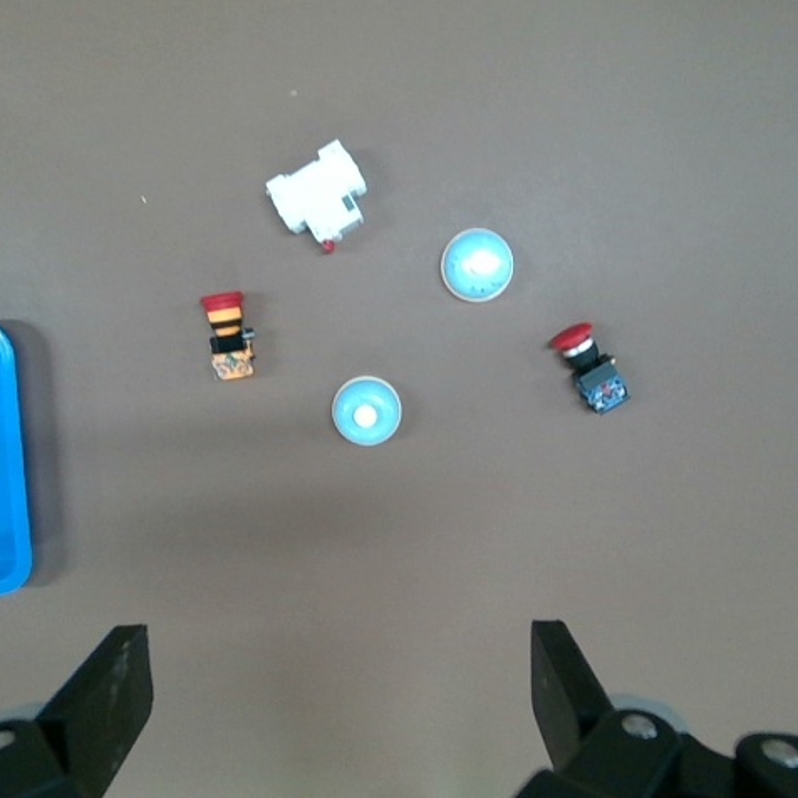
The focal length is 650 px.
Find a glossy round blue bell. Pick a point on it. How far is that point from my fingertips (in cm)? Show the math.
Where the fingertips would meet: pixel (339, 634), depth ≈ 16.4 cm
Glossy round blue bell: pixel (476, 257), depth ≈ 55.1 cm
Ahead = object depth - fingertip depth = 55.1 - 16.4 = 38.7 cm
Right of the fingertips ≈ 9.1 cm
Down from the fingertips ≈ -18.0 cm
Total distance = √(ahead² + right² + down²) = √(38.7² + 9.1² + (-18.0)²) = 43.6 cm
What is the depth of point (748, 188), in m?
0.57
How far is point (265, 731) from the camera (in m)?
0.66
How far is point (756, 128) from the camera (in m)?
0.57
